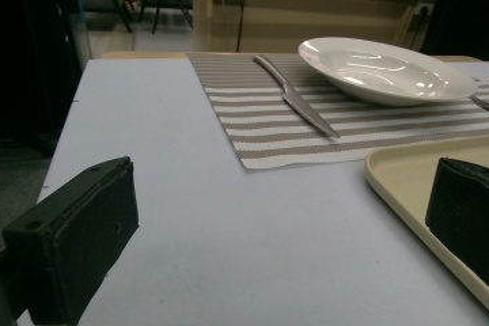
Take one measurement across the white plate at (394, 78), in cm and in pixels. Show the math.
Physical span: about 19.0 cm
Opposite edges: (302, 58), (474, 92)
Span in the image = sqrt((474 - 302)^2 + (92 - 58)^2) = 175 px
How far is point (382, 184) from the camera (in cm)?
20.3
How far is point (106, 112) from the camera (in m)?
0.273
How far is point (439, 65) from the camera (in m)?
0.398
